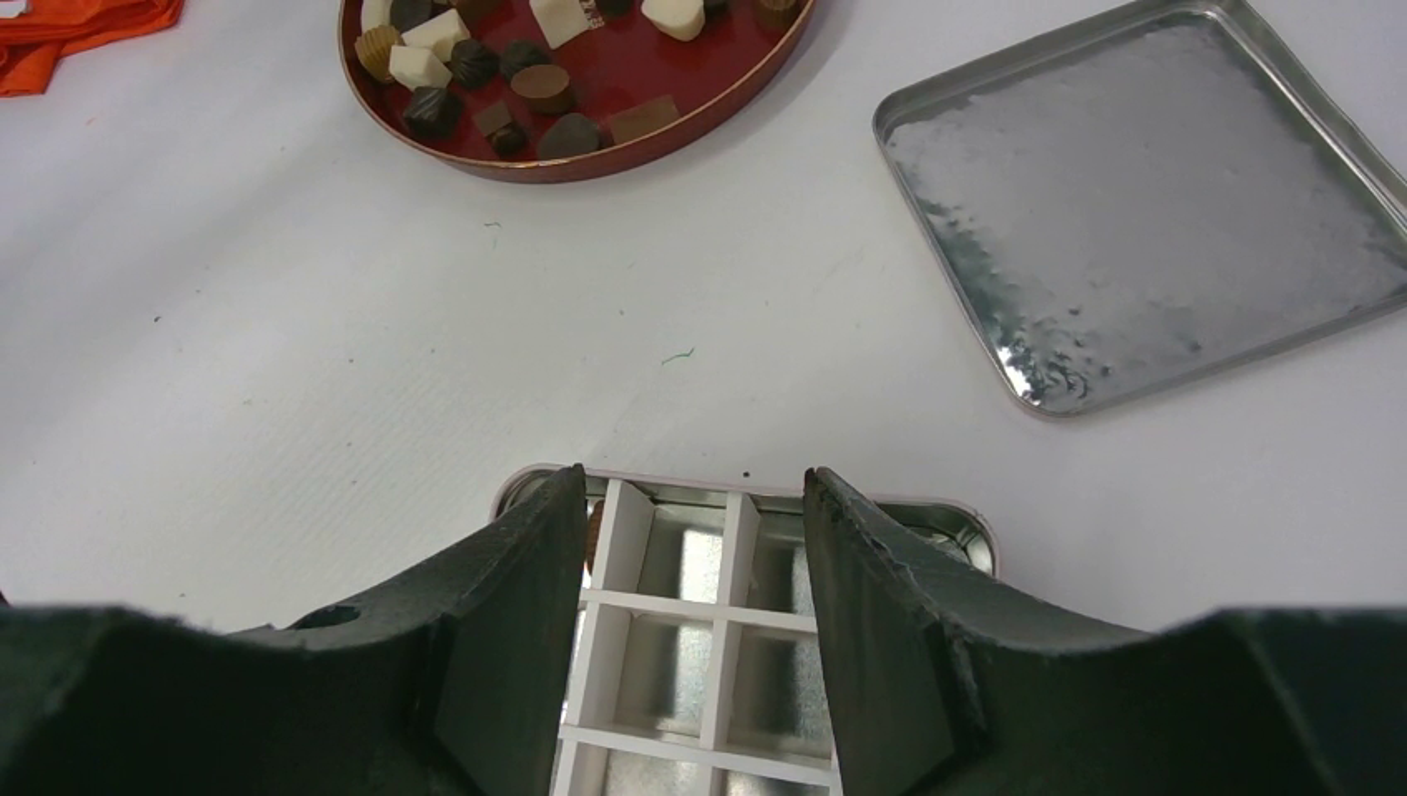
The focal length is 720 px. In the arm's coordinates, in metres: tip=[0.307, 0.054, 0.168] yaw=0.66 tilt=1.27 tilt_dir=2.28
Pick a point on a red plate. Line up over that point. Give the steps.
Red plate: pixel (628, 65)
Spot straight below the gripper: (751, 569)
Offset right in the picture ≈ -0.065 m
Offset up in the picture ≈ 0.288 m
Picture right, in the arm's axes = (cos(yaw), sin(yaw)) = (cos(0.66), sin(0.66)) = (0.790, 0.613)
Picture up, in the arm's axes = (-sin(yaw), cos(yaw)) = (-0.613, 0.790)
Move = offset right × picture right + offset up × picture up = -0.065 × (0.790, 0.613) + 0.288 × (-0.613, 0.790) = (-0.228, 0.188) m
Goal = tip + move = (0.307, 0.054) + (-0.228, 0.188) = (0.079, 0.242) m
Length of the move = √((-0.228)² + 0.188²) = 0.296 m
Already lined up (within 0.02 m)? 0.296 ≥ 0.02, so no
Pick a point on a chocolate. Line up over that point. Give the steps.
Chocolate: pixel (573, 136)
Spot straight below the gripper: (751, 569)
Offset right in the picture ≈ -0.087 m
Offset up in the picture ≈ 0.226 m
Picture right, in the arm's axes = (cos(yaw), sin(yaw)) = (cos(0.66), sin(0.66)) = (0.790, 0.613)
Picture up, in the arm's axes = (-sin(yaw), cos(yaw)) = (-0.613, 0.790)
Move = offset right × picture right + offset up × picture up = -0.087 × (0.790, 0.613) + 0.226 × (-0.613, 0.790) = (-0.207, 0.125) m
Goal = tip + move = (0.307, 0.054) + (-0.207, 0.125) = (0.100, 0.179) m
Length of the move = √((-0.207)² + 0.125²) = 0.242 m
Already lined up (within 0.02 m)? 0.242 ≥ 0.02, so no
